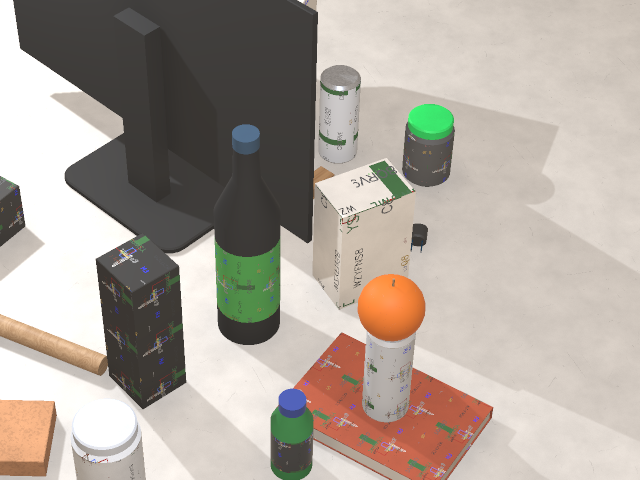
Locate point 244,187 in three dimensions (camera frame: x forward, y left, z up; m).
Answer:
(1.654, 0.083, 0.058)

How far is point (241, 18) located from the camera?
1665 mm

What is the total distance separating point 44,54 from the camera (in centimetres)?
202.7

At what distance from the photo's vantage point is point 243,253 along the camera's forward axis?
1695 mm

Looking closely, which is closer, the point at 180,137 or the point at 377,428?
the point at 377,428

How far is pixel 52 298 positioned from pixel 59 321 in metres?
0.040

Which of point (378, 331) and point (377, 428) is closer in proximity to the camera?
point (378, 331)

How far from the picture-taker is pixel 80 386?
1.752 metres

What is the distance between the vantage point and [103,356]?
69.03 inches

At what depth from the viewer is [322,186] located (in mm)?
1775

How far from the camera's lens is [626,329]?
1.836 m

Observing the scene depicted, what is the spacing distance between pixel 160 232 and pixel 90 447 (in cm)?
46.9

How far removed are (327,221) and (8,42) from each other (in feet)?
2.272

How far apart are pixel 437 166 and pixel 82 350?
537 millimetres

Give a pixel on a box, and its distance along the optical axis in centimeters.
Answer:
[361, 229], 176.8 centimeters

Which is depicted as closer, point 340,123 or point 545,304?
point 545,304

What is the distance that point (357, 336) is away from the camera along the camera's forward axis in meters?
1.818

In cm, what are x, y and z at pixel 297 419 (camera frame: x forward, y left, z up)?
(160.2, 2.4, -19.1)
